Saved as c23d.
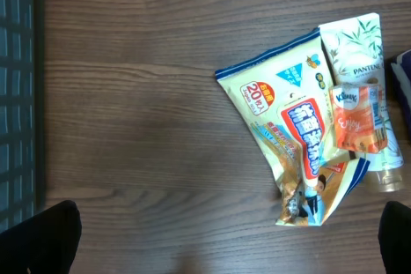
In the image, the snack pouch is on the right.
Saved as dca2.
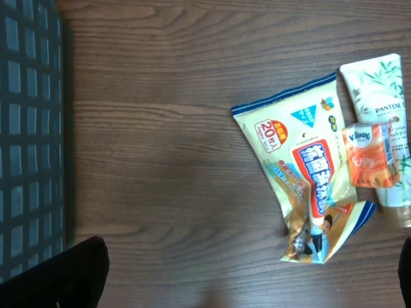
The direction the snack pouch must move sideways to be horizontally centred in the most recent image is left.
